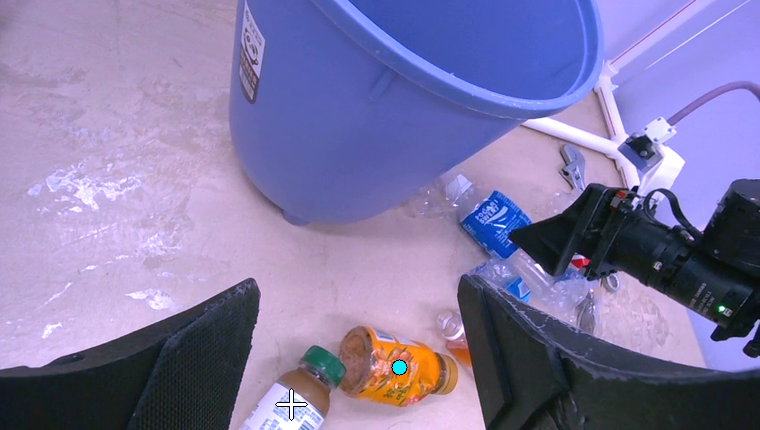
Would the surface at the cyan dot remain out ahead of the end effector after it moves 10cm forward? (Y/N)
N
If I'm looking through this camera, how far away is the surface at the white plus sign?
30.2cm
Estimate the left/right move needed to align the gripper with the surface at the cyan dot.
right by 2.0cm
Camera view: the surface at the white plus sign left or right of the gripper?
left
